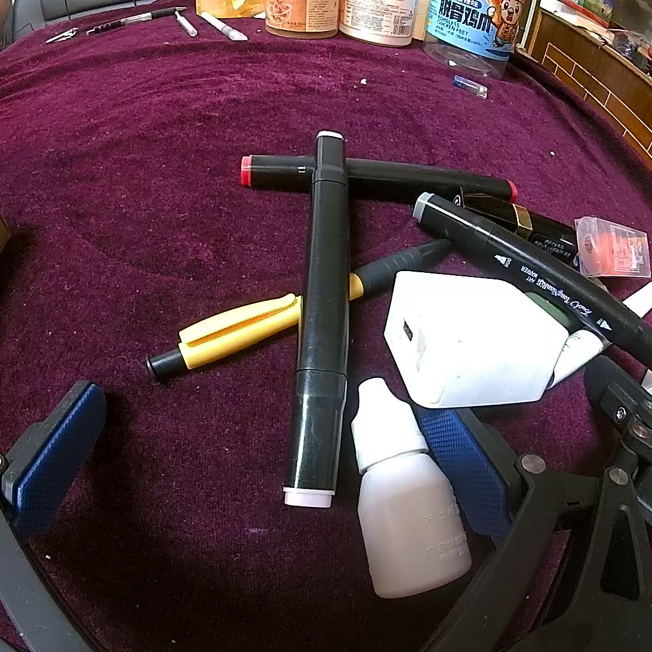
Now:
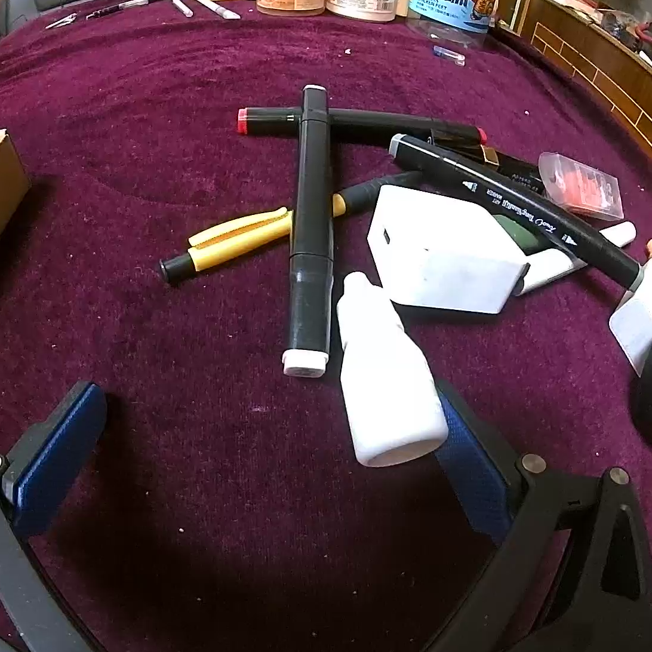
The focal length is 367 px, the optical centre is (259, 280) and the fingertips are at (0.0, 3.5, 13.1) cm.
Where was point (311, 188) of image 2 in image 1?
[325, 278]
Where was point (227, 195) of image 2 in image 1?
[226, 266]
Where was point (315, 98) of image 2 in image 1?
[330, 150]
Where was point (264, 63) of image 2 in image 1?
[273, 94]
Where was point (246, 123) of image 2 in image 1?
[251, 174]
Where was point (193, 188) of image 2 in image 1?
[188, 255]
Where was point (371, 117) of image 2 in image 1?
[393, 170]
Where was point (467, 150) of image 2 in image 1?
[498, 212]
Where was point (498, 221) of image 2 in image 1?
[531, 299]
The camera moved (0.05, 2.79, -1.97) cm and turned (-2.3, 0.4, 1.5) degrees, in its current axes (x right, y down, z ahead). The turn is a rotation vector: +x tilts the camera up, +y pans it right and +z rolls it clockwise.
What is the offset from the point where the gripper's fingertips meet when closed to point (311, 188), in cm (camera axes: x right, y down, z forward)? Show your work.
Same point in image 1: (325, 278)
Lens distortion: small
Corrected for the turn = (325, 278) rotated by (2.3, -0.4, -1.5) degrees = (322, 262)
Parallax in y = 262 - 188 = 74 px
Pixels from centre = 262 - 280 = -18 px
Depth = (focal length × move down - pixels from centre × move ahead) / parallax = (367 × 2.79 - (-18) × (-1.97)) / 74 = (1023.93 - 35.46) / 74 = 988.47 / 74 = 13.4 cm
Right of the camera = (x - centre x) × depth / focal length = (311 - 259) × 13.4 / 367 = 1.9 cm
Down from the camera = (y - centre y) × depth / focal length = (188 - 280) × 13.4 / 367 = -3.4 cm
Offset = (right, down, depth) - fingertips = (1.9, -3.4, 13.4) - (0.0, 3.5, 13.1) = (1.9, -6.9, 0.3) cm
Would the fingertips close on that exact spot? no
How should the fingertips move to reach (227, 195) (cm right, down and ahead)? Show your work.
Same point in image 1: (226, 266)
Lens distortion: small
Corrected for the turn = (226, 266) rotated by (2.3, -0.4, -1.5) degrees = (223, 252)
Parallax in y = 252 - 195 = 57 px
Pixels from centre = 252 - 280 = -28 px
Depth = (focal length × move down - pixels from centre × move ahead) / parallax = (367 × 2.79 - (-28) × (-1.97)) / 57 = (1023.93 - 55.16) / 57 = 968.77 / 57 = 17.0 cm
Right of the camera = (x - centre x) × depth / focal length = (227 - 259) × 17.0 / 367 = -1.5 cm
Down from the camera = (y - centre y) × depth / focal length = (195 - 280) × 17.0 / 367 = -3.9 cm
Offset = (right, down, depth) - fingertips = (-1.5, -3.9, 17.0) - (0.0, 3.5, 13.1) = (-1.5, -7.4, 3.9) cm
Would the fingertips close on that exact spot? no
